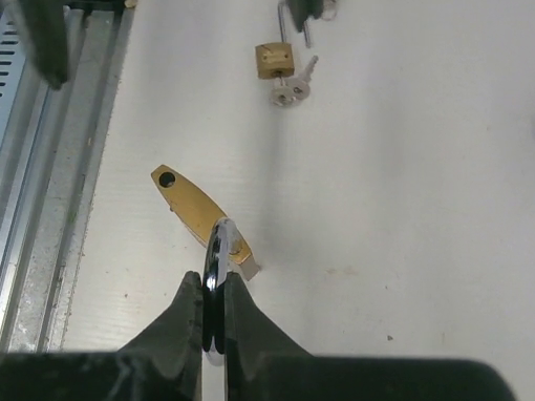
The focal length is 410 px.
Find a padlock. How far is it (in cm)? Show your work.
Pixel: (275, 62)
Opposite edges: (256, 62), (292, 58)
Size in the image = √((292 − 256)² + (62 − 58)²) = 36 px
Actual size ≈ 3.0 cm
Distance from the camera = focal length × actual size ÷ size in the image = 410 × 3.0 ÷ 36 = 34.2 cm
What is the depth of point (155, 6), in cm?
36.9
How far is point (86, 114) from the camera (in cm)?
34.7
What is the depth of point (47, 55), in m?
0.107
